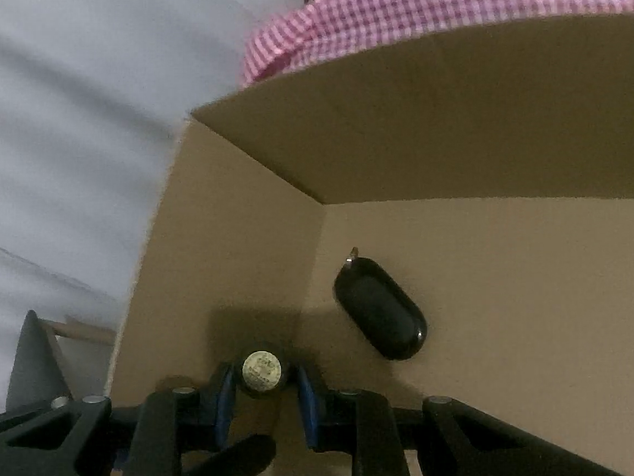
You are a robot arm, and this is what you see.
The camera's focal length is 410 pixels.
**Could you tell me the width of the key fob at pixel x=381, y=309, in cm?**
Probably around 2.9 centimetres.

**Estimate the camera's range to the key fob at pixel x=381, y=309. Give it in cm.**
18.8 centimetres from the camera.

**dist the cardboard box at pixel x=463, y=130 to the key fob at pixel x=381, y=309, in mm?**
About 90 millimetres apart.

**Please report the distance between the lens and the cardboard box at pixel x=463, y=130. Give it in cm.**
Looks like 13.8 centimetres.

